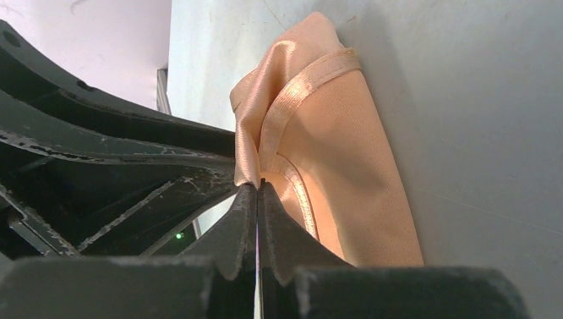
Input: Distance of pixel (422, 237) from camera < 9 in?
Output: Yes
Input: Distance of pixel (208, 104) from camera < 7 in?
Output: No
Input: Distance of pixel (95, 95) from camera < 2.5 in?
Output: No
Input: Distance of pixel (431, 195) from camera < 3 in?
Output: No
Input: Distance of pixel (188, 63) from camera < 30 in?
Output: Yes
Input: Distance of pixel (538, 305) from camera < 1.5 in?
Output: No
